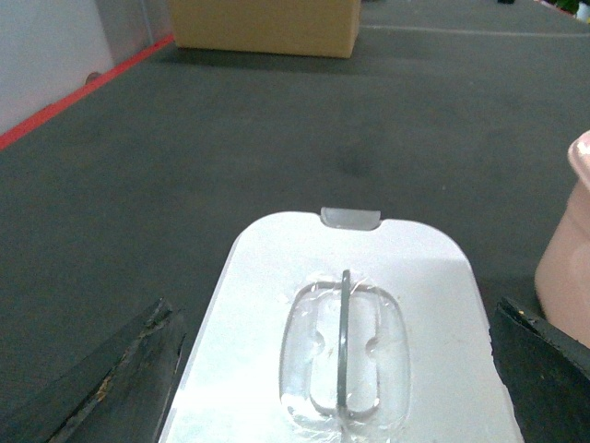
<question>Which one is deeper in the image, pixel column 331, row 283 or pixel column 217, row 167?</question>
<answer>pixel column 217, row 167</answer>
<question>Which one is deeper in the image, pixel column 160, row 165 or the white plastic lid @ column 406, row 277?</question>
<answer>pixel column 160, row 165</answer>
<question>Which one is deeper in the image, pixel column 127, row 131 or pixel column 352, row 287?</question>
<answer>pixel column 127, row 131</answer>
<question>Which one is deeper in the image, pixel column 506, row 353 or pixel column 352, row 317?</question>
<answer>pixel column 352, row 317</answer>
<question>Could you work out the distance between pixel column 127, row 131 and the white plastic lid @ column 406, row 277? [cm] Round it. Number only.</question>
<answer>51</answer>
